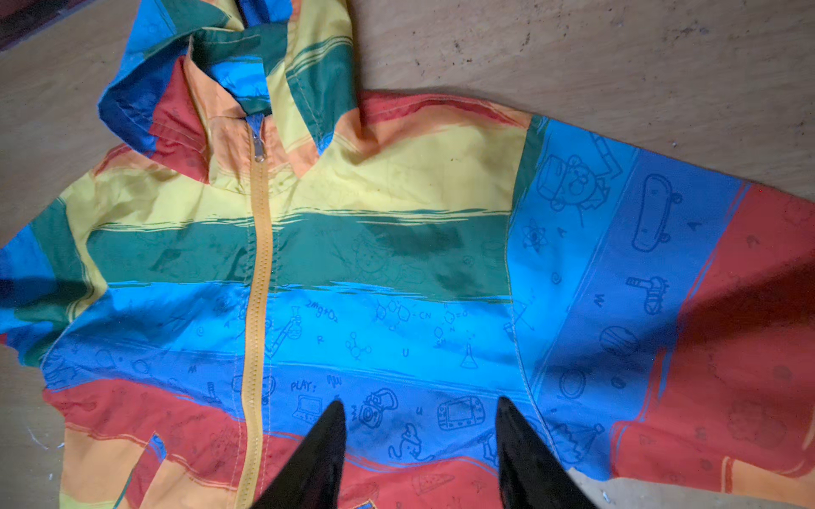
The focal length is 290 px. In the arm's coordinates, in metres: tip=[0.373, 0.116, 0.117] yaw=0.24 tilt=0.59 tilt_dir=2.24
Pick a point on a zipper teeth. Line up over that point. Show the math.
Zipper teeth: pixel (259, 177)
Spot straight below the gripper: (450, 345)
Offset right in the picture ~ -0.161 m
Offset up in the picture ~ 0.119 m
Picture right, in the arm's axes = (cos(yaw), sin(yaw)) = (cos(0.24), sin(0.24)) = (0.971, 0.238)
Picture up, in the arm's axes = (-sin(yaw), cos(yaw)) = (-0.238, 0.971)
Move = offset right * picture right + offset up * picture up = -0.161 * (0.971, 0.238) + 0.119 * (-0.238, 0.971) = (-0.185, 0.077) m
Target = tip + move = (0.373, 0.116) + (-0.185, 0.077) = (0.188, 0.193) m
Length of the move = sqrt((-0.185)**2 + 0.077**2) = 0.200 m
Lined up to begin with (within 0.02 m)? 0.200 >= 0.02, so no
